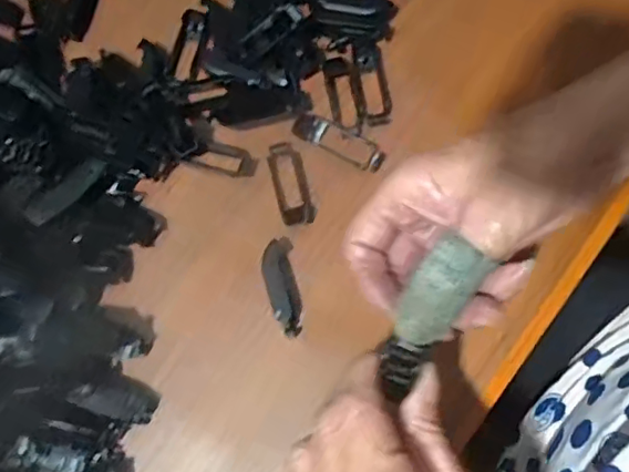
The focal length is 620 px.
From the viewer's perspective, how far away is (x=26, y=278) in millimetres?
336

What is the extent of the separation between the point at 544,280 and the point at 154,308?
222 millimetres

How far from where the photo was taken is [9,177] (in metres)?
0.35

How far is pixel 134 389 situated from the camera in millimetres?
343

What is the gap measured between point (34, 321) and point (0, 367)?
28 millimetres

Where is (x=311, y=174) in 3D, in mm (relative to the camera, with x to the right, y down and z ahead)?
(-2, -38, 381)

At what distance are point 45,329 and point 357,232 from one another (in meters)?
0.18

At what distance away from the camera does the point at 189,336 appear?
1.185 ft

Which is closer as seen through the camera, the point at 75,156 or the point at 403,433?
the point at 403,433

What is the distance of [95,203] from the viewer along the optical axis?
0.36 metres

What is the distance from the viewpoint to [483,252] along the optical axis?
24.7cm

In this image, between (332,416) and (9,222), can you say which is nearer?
(332,416)

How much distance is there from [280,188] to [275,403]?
0.13m

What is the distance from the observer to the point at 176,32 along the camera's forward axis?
408 millimetres

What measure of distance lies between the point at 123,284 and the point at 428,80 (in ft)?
0.74

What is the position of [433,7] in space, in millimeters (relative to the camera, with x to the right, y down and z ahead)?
(79, -152, 411)

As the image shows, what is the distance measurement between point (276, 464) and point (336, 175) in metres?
0.17

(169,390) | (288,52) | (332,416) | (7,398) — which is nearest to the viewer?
(332,416)

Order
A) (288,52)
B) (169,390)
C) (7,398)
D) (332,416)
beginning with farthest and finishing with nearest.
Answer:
(288,52) → (169,390) → (7,398) → (332,416)

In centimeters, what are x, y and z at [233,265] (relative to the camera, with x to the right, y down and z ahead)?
(-4.9, 1.8, 37.0)

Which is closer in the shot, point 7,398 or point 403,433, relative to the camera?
point 403,433

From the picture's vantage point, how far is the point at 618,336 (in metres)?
0.40

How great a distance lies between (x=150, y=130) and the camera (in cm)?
37.2
